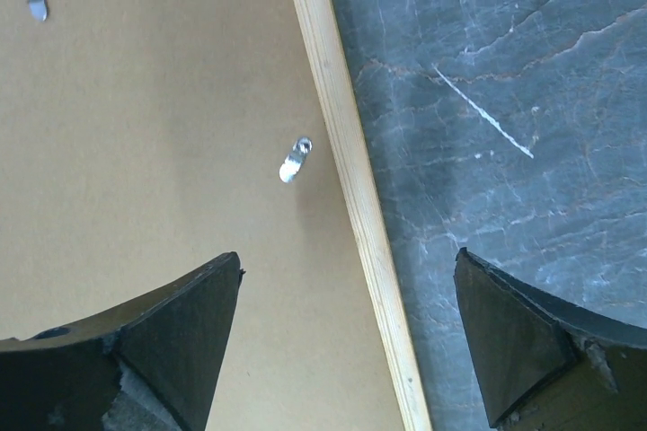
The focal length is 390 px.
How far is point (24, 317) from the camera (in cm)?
23.6
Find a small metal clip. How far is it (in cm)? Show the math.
Pixel: (303, 145)
Edge pixels: (283, 180), (307, 138)
Apparent size = sqrt((307 - 283)^2 + (180 - 138)^2) = 48 px
True size ≈ 2.5 cm
Depth = focal length * true size / apparent size = 390 * 2.5 / 48 = 20.3 cm
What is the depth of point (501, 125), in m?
0.19
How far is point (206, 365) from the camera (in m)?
0.11
